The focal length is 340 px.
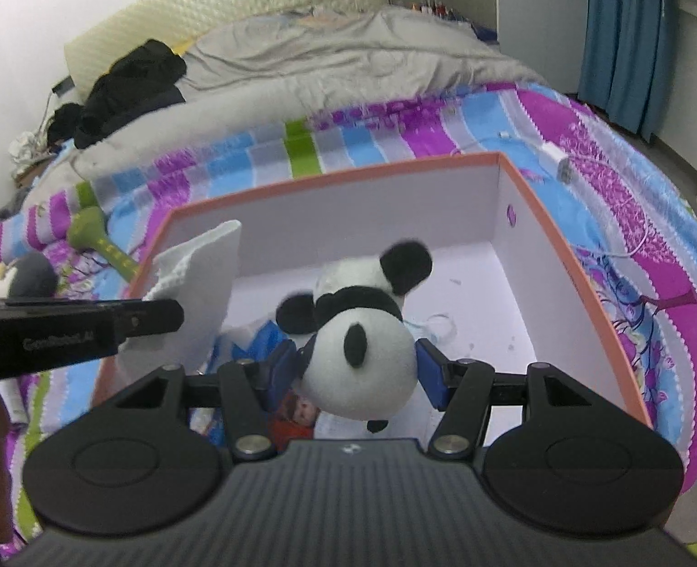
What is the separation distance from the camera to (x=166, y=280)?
184 mm

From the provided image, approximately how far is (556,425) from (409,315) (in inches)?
10.15

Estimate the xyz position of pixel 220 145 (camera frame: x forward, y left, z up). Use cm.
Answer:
(53.2, 22.8, 24.1)

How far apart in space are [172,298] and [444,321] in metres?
0.233

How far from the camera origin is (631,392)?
0.408ft

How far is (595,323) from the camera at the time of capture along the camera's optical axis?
0.161m

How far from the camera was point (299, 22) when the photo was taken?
830 millimetres

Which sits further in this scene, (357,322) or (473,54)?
(473,54)

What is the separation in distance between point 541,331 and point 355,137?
0.417 meters

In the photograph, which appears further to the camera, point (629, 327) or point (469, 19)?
point (469, 19)

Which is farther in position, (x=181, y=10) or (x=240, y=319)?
(x=181, y=10)

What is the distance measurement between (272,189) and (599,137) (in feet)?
1.602

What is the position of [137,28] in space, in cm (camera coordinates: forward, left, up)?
(110.8, 110.6, 130.1)

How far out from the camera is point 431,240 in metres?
0.350

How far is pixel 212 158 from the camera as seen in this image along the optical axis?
1.740 feet

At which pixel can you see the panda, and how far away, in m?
[359, 349], 0.132 m

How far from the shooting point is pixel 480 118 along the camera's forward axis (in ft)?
1.632

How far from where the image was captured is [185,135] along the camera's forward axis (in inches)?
21.00
